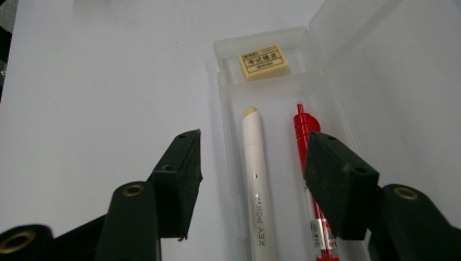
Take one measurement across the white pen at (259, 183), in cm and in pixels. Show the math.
Physical size ≈ 1.2 cm
Endpoints: (247, 185), (267, 183)
Size in pixels = √((267 - 247)² + (185 - 183)²) = 20 px
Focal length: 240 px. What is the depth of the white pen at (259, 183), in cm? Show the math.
Depth = focal length × physical size / size in pixels = 240 × 1.2 / 20 = 14.4 cm
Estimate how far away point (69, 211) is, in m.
0.158
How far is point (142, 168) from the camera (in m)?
0.165
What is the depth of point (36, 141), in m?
0.184
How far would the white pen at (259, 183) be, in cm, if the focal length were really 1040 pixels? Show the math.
Depth = focal length × physical size / size in pixels = 1040 × 1.2 / 20 = 62.4 cm
